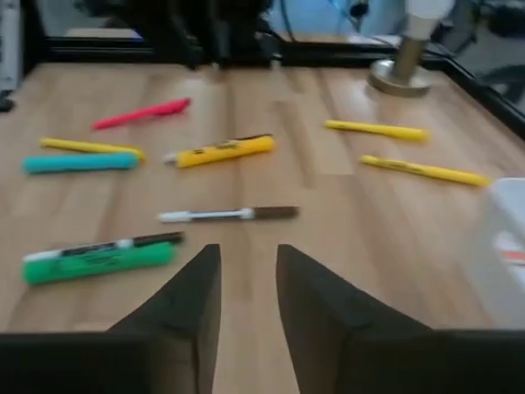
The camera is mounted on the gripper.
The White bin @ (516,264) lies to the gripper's right.
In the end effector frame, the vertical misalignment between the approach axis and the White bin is 74 mm down.
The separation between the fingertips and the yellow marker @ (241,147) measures 319 mm.
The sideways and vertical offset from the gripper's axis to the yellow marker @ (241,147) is 16 mm right and 33 mm down.
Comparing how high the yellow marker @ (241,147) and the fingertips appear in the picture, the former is higher.
